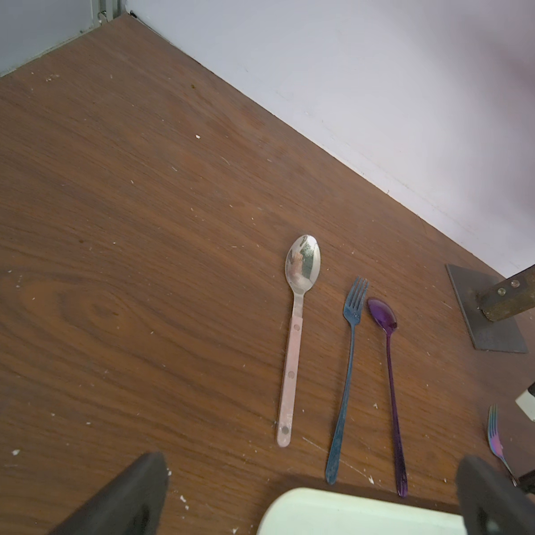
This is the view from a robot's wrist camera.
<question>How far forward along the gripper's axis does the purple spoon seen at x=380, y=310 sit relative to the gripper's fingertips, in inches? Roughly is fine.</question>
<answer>Roughly 11 in.</answer>
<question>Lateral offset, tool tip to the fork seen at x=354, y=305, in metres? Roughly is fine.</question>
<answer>Maybe 0.06 m to the right.</answer>
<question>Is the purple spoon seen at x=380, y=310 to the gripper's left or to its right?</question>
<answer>For the purple spoon seen at x=380, y=310, it's right.</answer>
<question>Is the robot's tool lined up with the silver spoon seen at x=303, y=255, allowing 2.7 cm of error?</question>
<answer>No.</answer>
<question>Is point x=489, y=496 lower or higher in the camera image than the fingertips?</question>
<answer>Point x=489, y=496 is lower in the camera image.</answer>
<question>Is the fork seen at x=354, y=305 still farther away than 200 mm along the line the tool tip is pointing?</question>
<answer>Yes.</answer>
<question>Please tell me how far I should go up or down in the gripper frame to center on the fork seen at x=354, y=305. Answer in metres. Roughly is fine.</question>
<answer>For the arm to point straight at the fork seen at x=354, y=305, its up/down shift in the gripper's frame is 0.10 m down.</answer>
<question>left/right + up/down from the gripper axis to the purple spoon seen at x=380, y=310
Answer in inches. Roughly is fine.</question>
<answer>The gripper should go 4 in to the right and 4 in down.</answer>
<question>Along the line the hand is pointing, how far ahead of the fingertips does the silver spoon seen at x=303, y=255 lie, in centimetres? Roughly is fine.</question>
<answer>Something like 27 cm.</answer>
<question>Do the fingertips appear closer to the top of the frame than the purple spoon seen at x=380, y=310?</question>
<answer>No.</answer>
